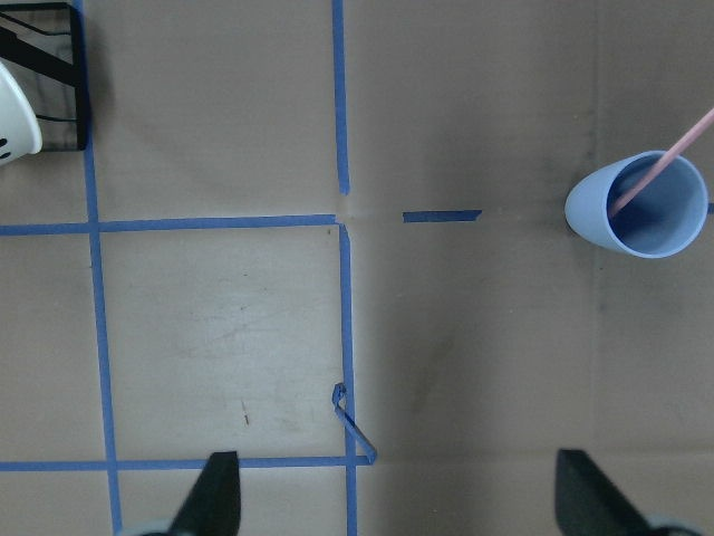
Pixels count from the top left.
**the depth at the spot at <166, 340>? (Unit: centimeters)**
50.4 centimeters or so.

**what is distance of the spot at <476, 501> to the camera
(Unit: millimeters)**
Looks like 515 millimeters.

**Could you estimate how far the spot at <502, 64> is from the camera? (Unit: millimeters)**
That's 472 millimeters.

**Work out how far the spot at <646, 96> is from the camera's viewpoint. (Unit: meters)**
The camera is 0.473 meters from the spot at <646, 96>.

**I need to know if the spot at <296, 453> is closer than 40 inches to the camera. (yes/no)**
yes

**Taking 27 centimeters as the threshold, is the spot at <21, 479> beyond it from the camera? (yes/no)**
yes

